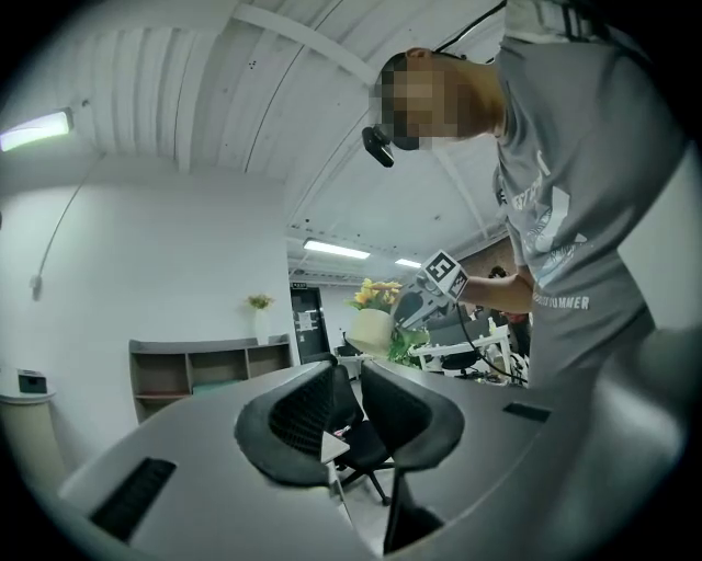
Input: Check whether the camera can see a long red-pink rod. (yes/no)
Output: no
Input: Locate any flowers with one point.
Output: (375, 295)
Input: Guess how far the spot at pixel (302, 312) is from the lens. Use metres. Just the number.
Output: 2.86
